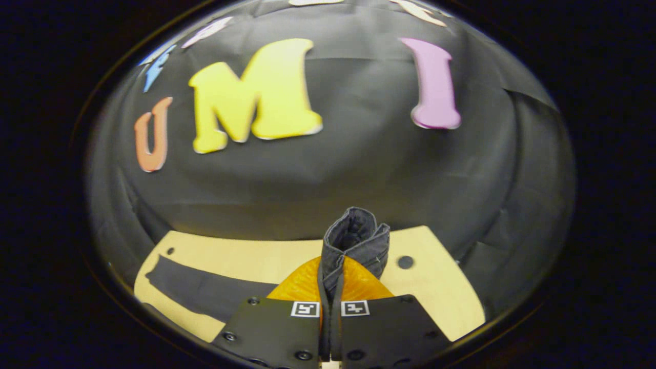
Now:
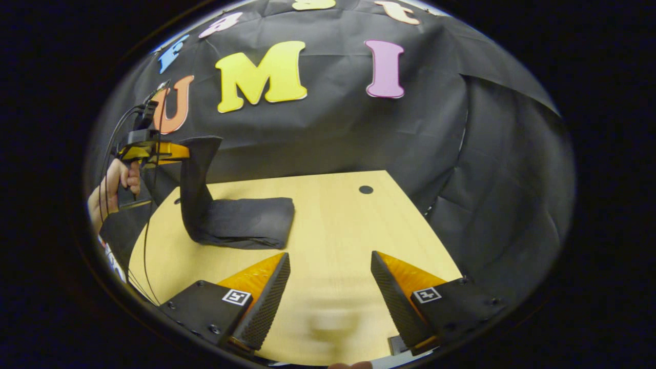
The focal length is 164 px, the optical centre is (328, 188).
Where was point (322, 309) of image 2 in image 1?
out of view
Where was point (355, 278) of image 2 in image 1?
out of view
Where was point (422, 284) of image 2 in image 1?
on the gripper
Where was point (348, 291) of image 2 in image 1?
out of view
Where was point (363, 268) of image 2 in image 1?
out of view
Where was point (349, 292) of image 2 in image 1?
out of view
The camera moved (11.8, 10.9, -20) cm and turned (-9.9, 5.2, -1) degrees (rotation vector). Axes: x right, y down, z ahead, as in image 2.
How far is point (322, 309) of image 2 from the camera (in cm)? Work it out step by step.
In image 1: out of view, so can't triangulate
Depth by eye ≈ 24.9 cm
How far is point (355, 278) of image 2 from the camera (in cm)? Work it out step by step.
In image 1: out of view, so can't triangulate
Depth by eye ≈ 31.6 cm
